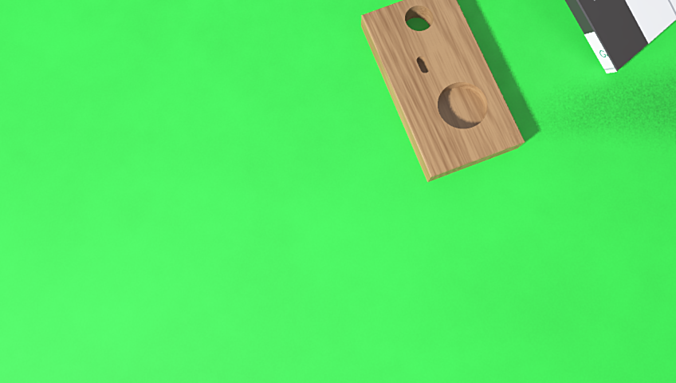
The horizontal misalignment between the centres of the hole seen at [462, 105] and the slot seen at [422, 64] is 26mm.
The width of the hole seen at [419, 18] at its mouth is 13mm.
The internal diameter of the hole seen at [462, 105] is 22mm.
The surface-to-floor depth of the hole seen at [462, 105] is 6mm.
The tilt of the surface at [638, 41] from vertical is 66 deg.
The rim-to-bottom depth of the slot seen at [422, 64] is 6mm.
